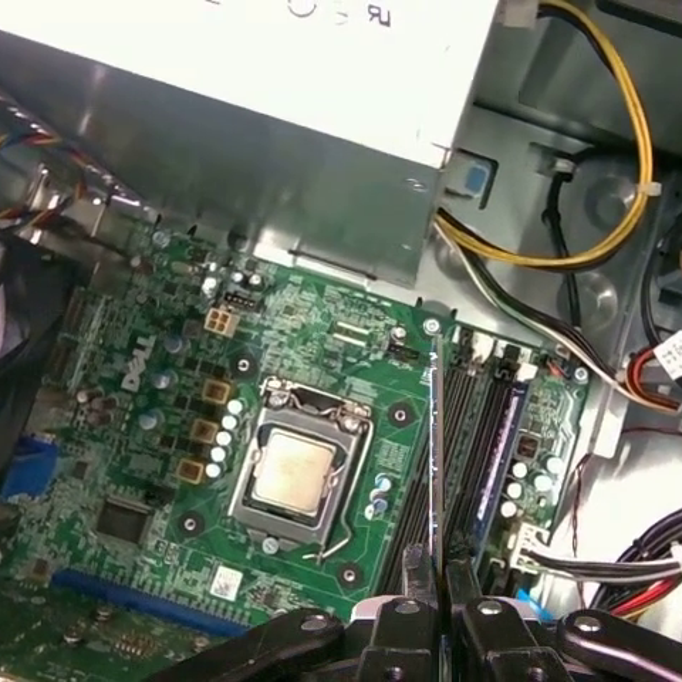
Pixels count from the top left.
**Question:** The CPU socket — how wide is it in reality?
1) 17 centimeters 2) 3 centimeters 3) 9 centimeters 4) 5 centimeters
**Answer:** 4)

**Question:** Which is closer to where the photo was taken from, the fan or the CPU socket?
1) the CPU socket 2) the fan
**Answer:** 2)

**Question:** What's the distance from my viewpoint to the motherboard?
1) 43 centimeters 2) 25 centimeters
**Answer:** 2)

